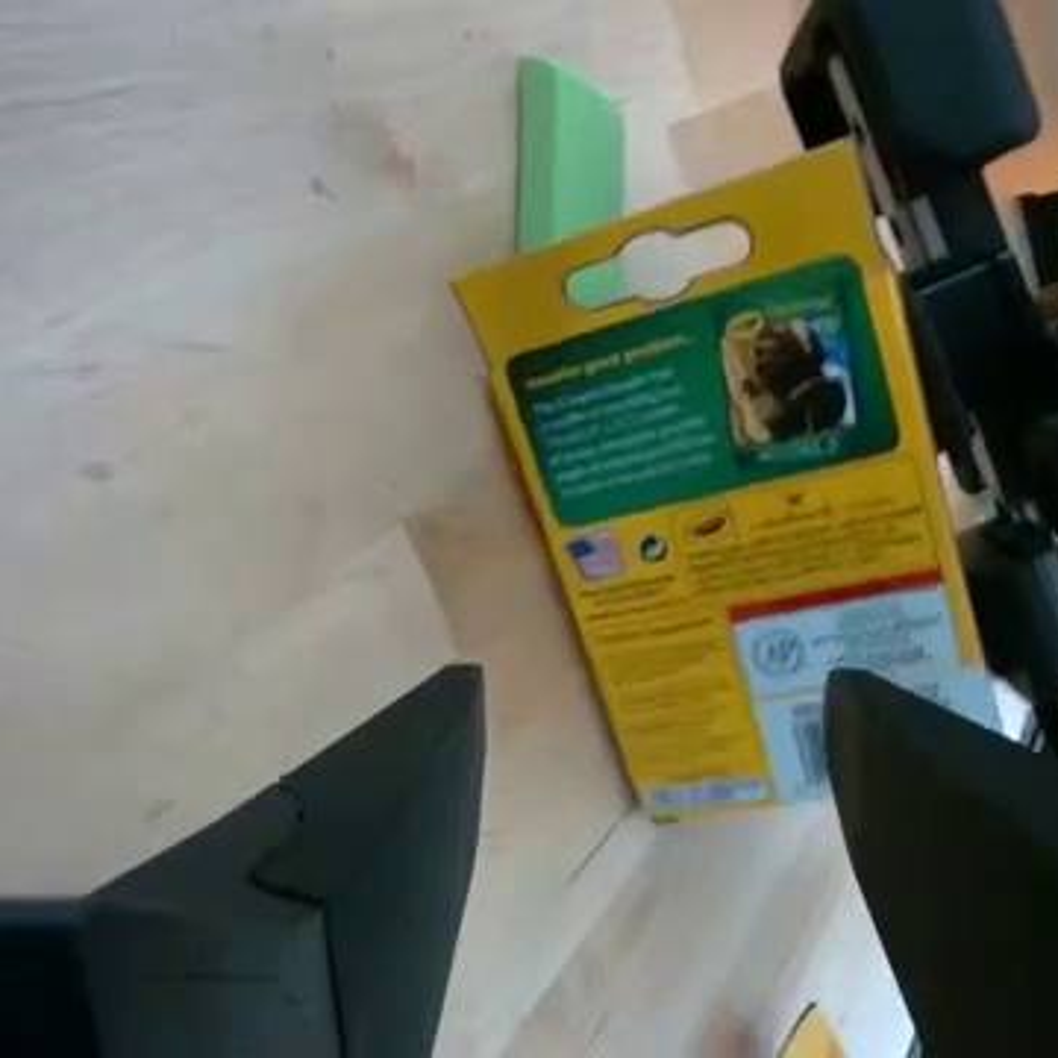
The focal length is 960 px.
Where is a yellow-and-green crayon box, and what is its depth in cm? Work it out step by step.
Location: (715, 412)
Endpoints: (555, 565), (927, 435)
Size in pixels = sqrt((927 - 555)^2 + (565 - 435)^2) = 394 px
Real size ≈ 7.1 cm
Distance = focal length * real size / size in pixels = 960 * 7.1 / 394 = 17.3 cm
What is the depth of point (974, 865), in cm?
7.4
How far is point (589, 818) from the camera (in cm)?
19.1
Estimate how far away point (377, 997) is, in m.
0.070
